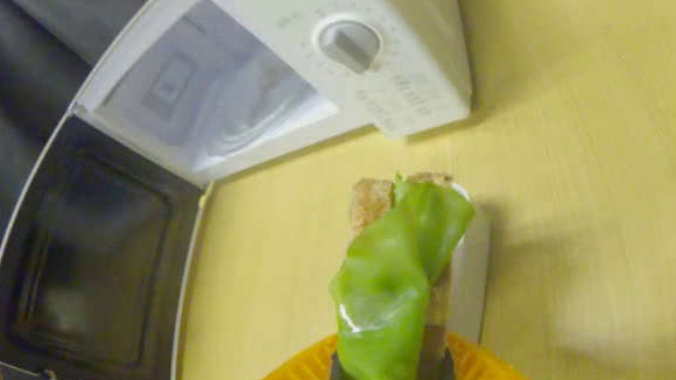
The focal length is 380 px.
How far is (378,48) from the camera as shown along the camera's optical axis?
0.761 ft

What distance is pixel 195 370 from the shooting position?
39.2 cm

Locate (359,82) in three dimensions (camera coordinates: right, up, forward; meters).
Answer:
(0.015, 0.091, 0.268)

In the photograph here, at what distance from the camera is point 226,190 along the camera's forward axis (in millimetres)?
529

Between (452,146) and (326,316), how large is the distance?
19.7 centimetres

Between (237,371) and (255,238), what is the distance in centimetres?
17.4

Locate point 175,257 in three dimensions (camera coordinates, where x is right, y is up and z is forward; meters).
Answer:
(-0.221, -0.102, 0.466)

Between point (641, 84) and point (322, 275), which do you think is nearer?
point (641, 84)

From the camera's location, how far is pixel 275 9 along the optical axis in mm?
208

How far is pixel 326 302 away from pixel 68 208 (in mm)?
330

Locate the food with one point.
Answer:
(389, 302)

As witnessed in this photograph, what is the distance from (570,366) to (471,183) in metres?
0.169

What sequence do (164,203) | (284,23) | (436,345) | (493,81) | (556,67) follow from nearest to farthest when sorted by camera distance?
(436,345), (284,23), (556,67), (493,81), (164,203)

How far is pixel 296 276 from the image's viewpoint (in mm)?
353

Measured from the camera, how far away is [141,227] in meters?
0.439

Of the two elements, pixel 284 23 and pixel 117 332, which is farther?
pixel 117 332

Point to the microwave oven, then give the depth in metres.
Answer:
[290,34], 0.226 metres

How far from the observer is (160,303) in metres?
0.426

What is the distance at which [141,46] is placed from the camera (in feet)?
0.934
